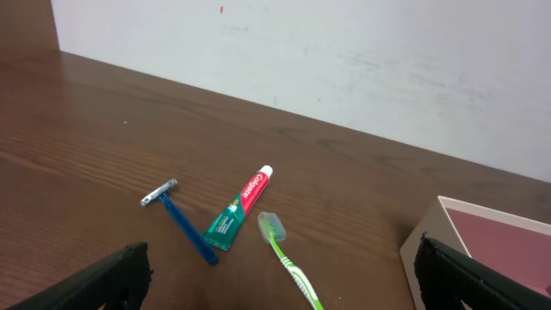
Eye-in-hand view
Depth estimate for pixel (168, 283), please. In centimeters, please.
Somewhere near 24.5 centimeters.
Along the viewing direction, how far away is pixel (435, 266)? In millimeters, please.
Its depth is about 76 millimeters.
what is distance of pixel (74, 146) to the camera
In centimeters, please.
It's 36.9 centimeters away.
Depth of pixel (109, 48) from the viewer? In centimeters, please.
About 60.7 centimeters.
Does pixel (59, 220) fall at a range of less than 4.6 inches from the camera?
No
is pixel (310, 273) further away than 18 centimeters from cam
Yes
